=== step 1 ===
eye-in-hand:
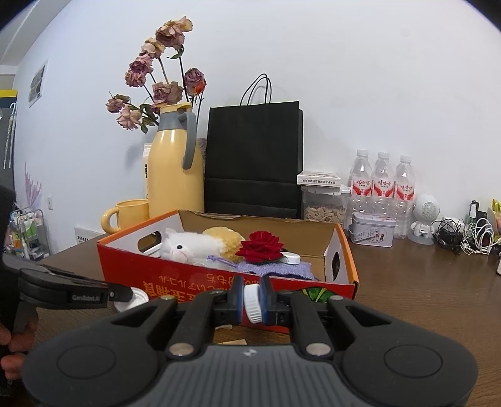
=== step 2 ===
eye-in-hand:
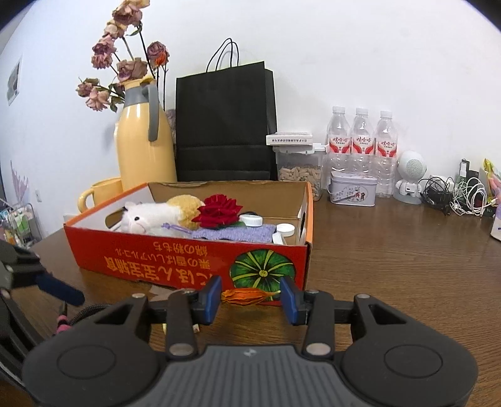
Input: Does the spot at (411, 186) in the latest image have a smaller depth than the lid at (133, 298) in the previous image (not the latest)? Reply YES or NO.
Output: NO
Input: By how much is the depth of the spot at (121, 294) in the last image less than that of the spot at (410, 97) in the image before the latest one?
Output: 9.6 inches
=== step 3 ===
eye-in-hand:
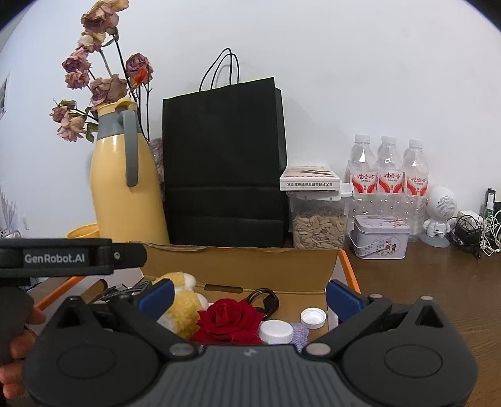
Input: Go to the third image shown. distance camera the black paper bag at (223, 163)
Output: about 17.1 inches
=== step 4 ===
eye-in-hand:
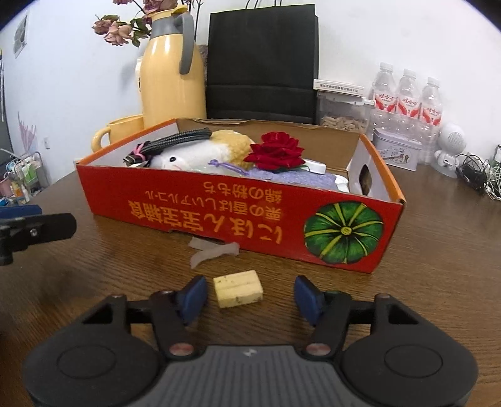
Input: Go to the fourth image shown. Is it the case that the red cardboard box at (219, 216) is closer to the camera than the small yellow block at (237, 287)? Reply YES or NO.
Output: NO
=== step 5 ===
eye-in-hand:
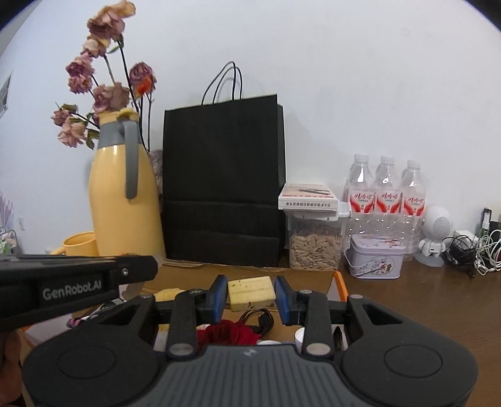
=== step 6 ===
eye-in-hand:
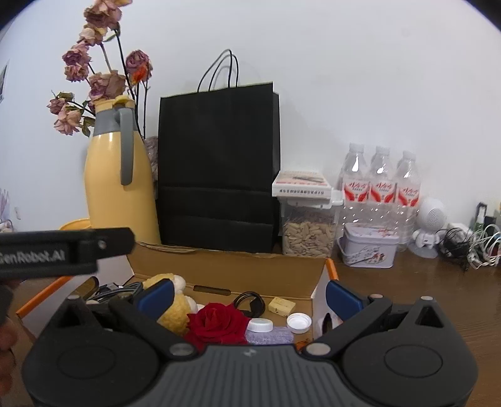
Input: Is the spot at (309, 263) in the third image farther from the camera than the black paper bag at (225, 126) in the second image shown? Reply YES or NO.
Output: NO
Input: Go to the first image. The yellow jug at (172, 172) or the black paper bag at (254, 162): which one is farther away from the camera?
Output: the black paper bag
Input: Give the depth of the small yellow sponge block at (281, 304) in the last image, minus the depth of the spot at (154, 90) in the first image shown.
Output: -7.5 inches
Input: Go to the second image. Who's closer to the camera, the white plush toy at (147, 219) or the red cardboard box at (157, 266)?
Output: the red cardboard box
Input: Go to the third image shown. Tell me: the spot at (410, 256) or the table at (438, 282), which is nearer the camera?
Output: the table at (438, 282)
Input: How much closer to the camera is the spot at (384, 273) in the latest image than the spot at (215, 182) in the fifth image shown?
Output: 2.8 inches
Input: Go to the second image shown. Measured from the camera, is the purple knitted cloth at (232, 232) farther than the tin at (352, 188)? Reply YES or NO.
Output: NO
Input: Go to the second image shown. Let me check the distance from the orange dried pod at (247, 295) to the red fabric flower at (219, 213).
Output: about 5.0 inches
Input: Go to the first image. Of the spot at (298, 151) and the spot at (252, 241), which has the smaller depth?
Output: the spot at (252, 241)
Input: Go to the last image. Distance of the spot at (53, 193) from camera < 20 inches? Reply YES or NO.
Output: NO
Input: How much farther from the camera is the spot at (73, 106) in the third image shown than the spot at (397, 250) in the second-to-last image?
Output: 2.6 inches
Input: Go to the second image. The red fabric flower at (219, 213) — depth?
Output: about 10.5 inches
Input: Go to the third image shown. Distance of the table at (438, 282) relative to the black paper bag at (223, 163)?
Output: about 17.6 inches
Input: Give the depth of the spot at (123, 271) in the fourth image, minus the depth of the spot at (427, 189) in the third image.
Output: -9.5 inches
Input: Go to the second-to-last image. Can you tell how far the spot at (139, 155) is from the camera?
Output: about 14.3 inches
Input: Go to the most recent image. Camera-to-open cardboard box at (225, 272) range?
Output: about 12.8 inches
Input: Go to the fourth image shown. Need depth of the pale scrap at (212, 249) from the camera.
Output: about 7.6 inches
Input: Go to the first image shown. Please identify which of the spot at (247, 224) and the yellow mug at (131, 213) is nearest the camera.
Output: the spot at (247, 224)
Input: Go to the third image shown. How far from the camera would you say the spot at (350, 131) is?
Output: about 17.7 inches
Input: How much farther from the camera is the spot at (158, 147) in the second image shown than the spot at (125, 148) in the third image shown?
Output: 6.3 inches
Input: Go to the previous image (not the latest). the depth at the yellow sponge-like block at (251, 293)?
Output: about 5.3 inches
